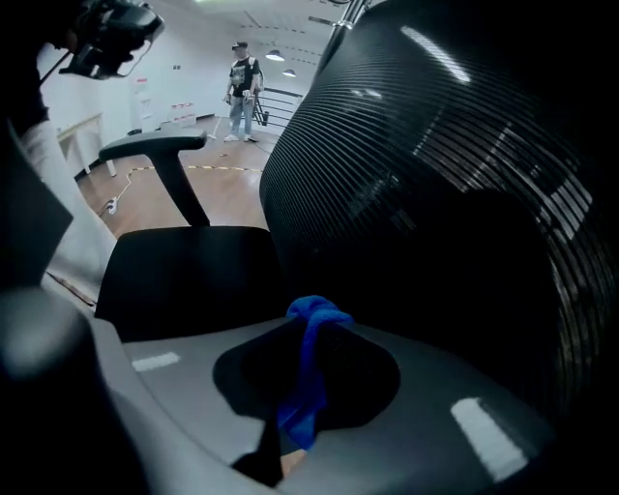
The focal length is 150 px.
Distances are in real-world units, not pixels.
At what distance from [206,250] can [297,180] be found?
0.895 ft

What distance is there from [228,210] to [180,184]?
2.821ft

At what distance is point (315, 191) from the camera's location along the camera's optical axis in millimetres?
143

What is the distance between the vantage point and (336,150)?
12.4 cm

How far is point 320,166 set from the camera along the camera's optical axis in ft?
0.454

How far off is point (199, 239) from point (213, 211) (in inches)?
33.50

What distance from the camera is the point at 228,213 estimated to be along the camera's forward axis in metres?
1.004

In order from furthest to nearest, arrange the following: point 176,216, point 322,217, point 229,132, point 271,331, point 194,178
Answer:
point 229,132
point 194,178
point 176,216
point 322,217
point 271,331

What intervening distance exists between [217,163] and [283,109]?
2.397m

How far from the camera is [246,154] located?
5.637 ft

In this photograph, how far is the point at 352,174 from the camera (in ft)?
0.367

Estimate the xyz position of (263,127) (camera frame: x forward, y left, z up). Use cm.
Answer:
(275.7, 110.8, 270.5)

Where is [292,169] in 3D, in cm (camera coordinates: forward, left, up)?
(17.4, 2.4, 9.5)

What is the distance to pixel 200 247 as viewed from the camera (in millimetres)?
290

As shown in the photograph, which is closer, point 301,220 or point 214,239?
point 301,220

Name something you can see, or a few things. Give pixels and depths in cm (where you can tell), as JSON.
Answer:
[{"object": "seat", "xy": [184, 275], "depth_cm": 25.0}, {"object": "blue cloth", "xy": [312, 314]}]

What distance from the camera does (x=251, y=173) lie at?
1437mm

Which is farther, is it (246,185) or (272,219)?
(246,185)
